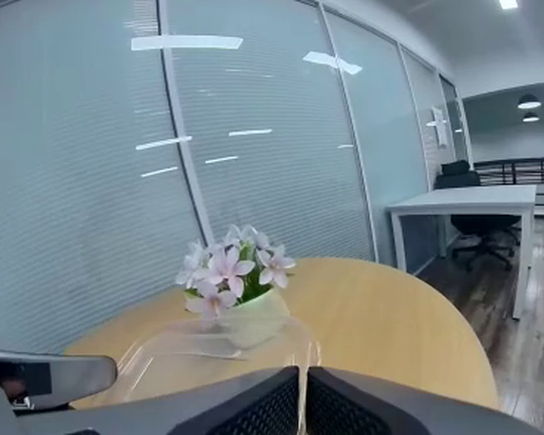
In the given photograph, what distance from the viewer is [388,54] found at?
1.70 metres

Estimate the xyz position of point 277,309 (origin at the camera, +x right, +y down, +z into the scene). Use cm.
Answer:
(0.6, 16.1, 36.9)

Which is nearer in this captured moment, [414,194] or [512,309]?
[512,309]

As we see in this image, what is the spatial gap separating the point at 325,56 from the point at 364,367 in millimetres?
1688

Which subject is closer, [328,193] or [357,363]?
[357,363]

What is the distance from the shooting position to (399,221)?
152.5 cm

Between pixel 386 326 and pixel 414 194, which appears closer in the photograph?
pixel 386 326

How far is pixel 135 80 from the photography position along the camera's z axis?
0.85 meters

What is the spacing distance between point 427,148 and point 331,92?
1343 mm

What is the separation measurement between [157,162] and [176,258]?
40.2 centimetres

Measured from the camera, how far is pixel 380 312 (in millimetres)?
333

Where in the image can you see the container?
(172, 348)

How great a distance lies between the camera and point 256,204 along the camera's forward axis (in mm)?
1084

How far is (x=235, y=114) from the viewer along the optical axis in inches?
41.32

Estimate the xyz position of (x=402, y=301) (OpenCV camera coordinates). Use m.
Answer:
(0.239, 0.149, 0.345)

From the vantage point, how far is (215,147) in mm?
1005

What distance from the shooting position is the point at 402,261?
154.4 centimetres

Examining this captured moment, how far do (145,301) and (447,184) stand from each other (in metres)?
2.64
